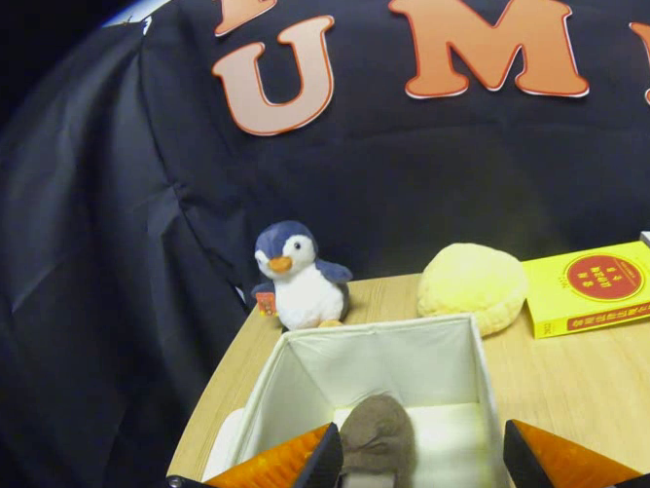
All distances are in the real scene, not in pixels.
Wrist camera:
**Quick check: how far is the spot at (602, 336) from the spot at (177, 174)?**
About 101.1 cm, straight-line.

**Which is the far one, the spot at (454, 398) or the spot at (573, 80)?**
The spot at (573, 80) is the more distant one.

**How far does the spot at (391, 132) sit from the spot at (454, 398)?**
55.2 cm or so.

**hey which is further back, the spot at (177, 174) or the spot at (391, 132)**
The spot at (177, 174) is further away.

